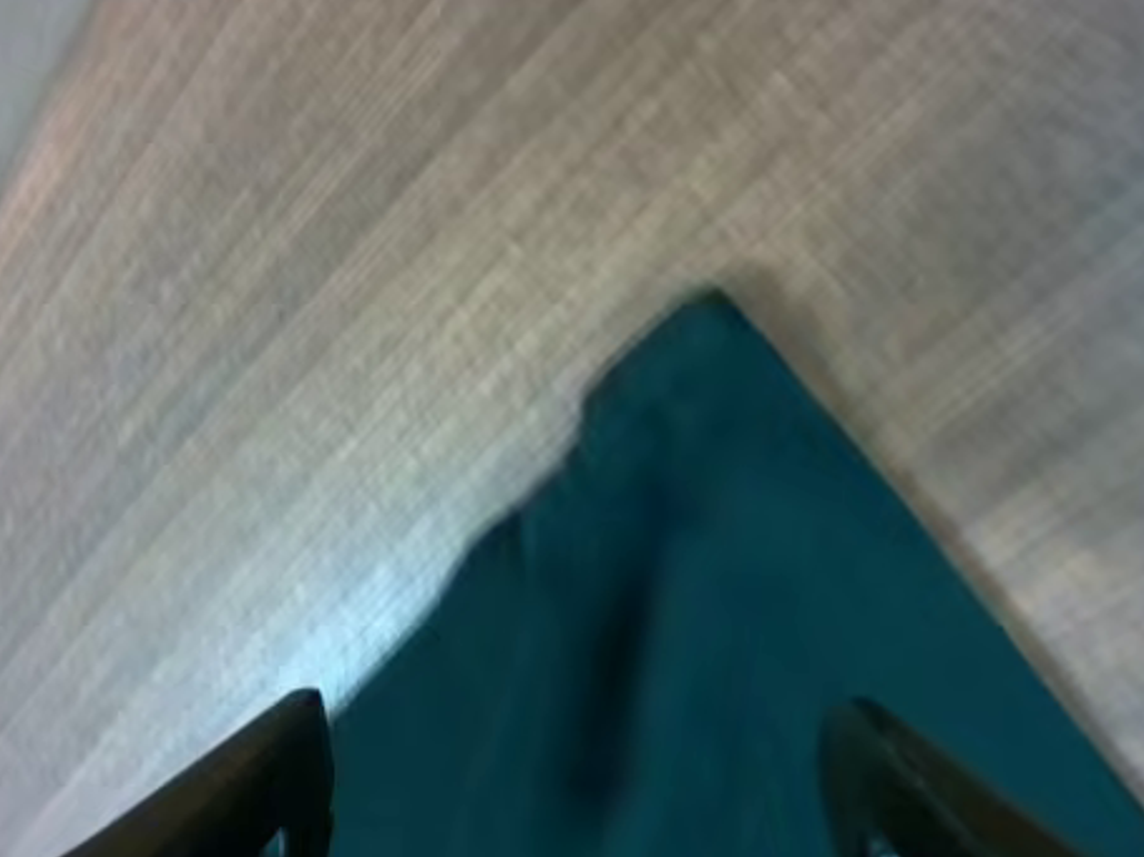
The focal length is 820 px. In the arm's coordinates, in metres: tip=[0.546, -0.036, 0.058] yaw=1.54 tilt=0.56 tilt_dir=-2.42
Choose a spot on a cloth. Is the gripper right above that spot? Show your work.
Cloth: pixel (715, 586)
Going straight down, the gripper lands at: (730, 605)
Gap right in the image ≈ -0.003 m
Gap up in the image ≈ 0.003 m
Image right, in the arm's axes = (cos(yaw), sin(yaw)) = (cos(1.54), sin(1.54)) = (0.031, 1.000)
Image up, in the arm's axes = (-sin(yaw), cos(yaw)) = (-1.000, 0.031)
Move = gap right * image right + gap up * image up = -0.003 * (0.031, 1.000) + 0.003 * (-1.000, 0.031) = (-0.003, -0.003) m
New position = tip + move = (0.546, -0.036) + (-0.003, -0.003) = (0.543, -0.039) m
Length of the move = sqrt((-0.003)^2 + (-0.003)^2) = 0.004 m
Lined up (within 0.02 m)? 0.004 < 0.02, so yes
